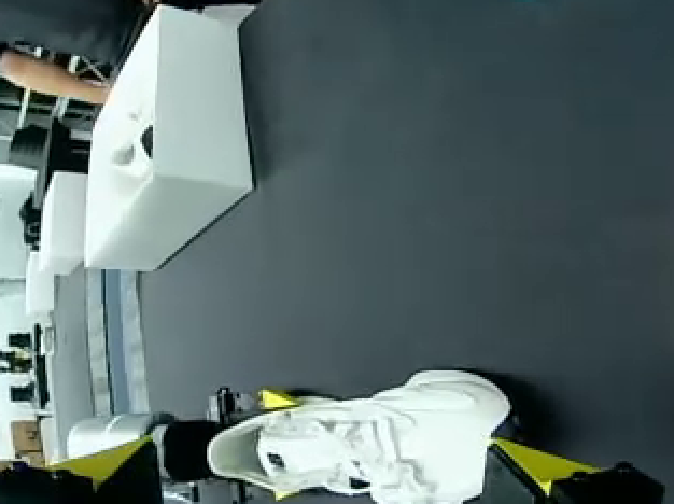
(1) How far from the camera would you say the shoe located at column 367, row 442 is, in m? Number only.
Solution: 0.298
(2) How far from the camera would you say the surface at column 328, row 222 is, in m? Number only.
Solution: 0.469
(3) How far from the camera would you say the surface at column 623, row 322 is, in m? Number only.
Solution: 0.250
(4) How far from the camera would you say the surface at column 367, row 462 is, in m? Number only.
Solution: 0.294
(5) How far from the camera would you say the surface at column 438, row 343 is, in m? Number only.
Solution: 0.358
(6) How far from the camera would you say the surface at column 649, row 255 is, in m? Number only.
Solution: 0.240
